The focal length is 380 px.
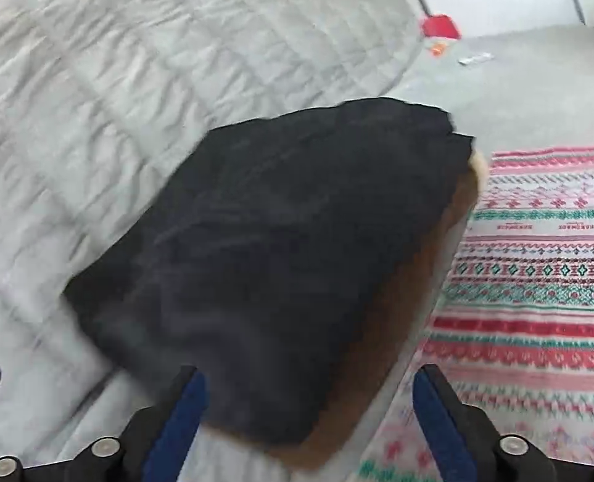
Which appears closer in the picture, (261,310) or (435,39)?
(261,310)

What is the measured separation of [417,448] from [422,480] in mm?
27

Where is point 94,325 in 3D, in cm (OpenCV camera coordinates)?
(-18.2, 7.3, 30.3)

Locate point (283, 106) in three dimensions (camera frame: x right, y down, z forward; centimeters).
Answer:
(-2.7, -25.7, 70.6)

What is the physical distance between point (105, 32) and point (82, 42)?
4.5cm

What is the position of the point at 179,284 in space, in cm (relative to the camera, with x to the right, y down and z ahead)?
(-8.4, 3.0, 26.5)

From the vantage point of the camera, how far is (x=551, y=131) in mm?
475

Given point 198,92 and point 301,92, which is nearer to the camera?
point 198,92

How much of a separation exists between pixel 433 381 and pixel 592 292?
274mm

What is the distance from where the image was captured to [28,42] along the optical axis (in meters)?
0.423

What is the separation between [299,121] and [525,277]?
0.276 metres

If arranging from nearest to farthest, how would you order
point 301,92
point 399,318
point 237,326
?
point 237,326, point 399,318, point 301,92

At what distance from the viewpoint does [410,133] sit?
0.338 m

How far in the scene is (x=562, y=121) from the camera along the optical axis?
482 mm

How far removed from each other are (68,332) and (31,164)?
0.226 m

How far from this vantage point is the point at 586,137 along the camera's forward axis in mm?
420

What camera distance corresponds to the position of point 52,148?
43.8 cm

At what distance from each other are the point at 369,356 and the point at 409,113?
240 millimetres

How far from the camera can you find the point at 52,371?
0.383m

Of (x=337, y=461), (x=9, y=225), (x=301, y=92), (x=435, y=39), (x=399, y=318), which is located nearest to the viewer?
(x=337, y=461)

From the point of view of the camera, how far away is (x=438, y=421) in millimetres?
85

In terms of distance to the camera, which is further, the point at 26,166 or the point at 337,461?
the point at 26,166

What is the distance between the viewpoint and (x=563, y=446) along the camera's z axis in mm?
184
